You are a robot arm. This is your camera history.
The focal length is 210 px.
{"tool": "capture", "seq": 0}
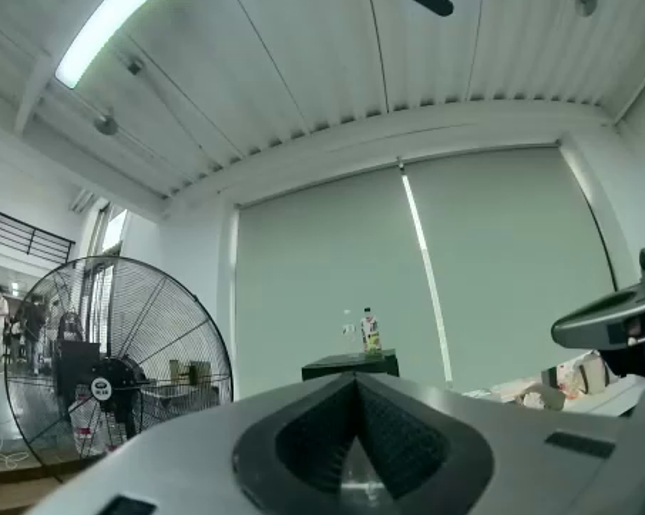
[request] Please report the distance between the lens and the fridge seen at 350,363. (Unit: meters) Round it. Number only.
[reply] 0.8
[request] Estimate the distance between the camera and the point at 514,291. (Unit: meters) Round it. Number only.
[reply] 1.2
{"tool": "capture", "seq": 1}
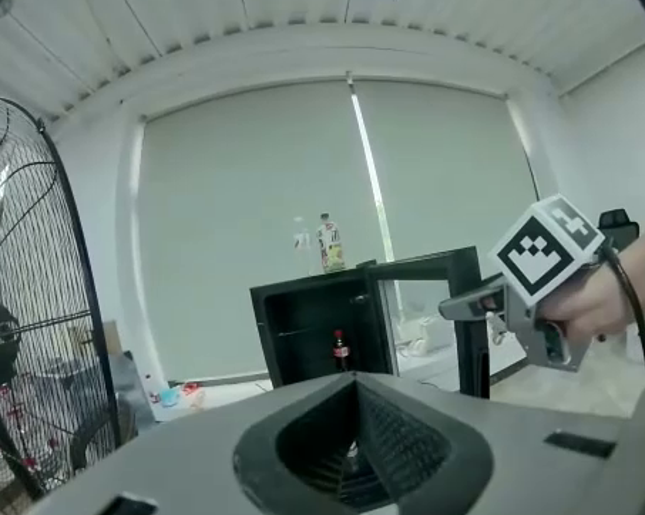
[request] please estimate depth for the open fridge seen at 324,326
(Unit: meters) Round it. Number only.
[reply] 0.8
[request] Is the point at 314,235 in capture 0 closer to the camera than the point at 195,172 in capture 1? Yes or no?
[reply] No.
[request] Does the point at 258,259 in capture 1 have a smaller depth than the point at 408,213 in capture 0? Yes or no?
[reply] Yes.
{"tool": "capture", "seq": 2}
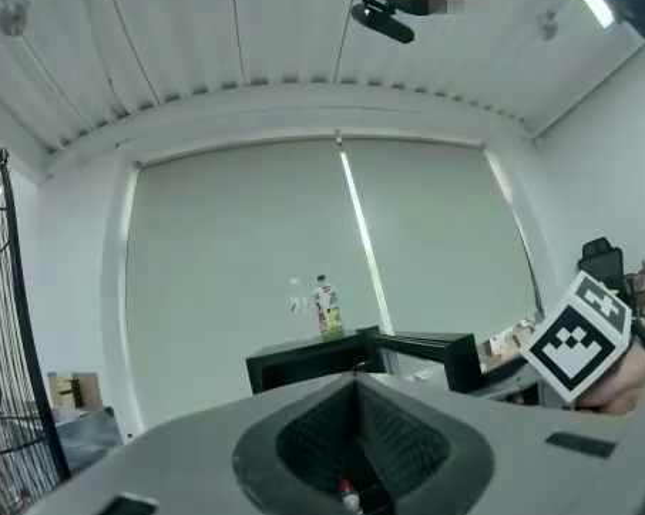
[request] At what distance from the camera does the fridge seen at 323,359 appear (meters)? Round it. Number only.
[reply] 0.6
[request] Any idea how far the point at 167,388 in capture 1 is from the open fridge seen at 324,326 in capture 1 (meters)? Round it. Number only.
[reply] 1.4
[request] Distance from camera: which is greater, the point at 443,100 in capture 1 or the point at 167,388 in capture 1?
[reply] point at 443,100 in capture 1
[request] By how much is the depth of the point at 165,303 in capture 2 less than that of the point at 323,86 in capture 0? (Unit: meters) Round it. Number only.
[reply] 0.2
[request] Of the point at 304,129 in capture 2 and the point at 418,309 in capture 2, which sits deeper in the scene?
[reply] point at 304,129 in capture 2
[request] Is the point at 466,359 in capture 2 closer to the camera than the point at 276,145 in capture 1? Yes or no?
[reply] Yes.
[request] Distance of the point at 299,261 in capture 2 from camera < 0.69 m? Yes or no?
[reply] No.
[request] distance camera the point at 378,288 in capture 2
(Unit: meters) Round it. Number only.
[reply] 1.4
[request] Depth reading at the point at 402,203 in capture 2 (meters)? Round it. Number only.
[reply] 1.6
